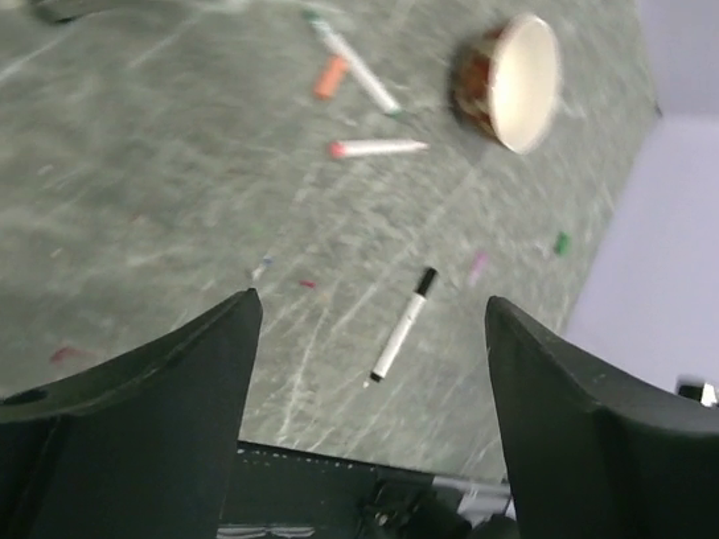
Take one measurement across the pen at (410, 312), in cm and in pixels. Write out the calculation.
Physical span ~ 12.4 cm
Edges: (374, 381), (434, 269)
Span in the image = sqrt((434 - 374)**2 + (381 - 269)**2) = 127 px
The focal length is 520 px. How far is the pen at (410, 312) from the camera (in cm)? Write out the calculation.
Distance from the camera = focal length * physical span / span in the image = 520 * 12.4 / 127 = 50.8 cm
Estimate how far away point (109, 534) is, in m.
0.074
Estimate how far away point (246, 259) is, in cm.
36.3
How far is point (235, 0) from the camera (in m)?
0.312
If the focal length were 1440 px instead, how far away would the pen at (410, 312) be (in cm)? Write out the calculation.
Distance from the camera = focal length * physical span / span in the image = 1440 * 12.4 / 127 = 140.6 cm
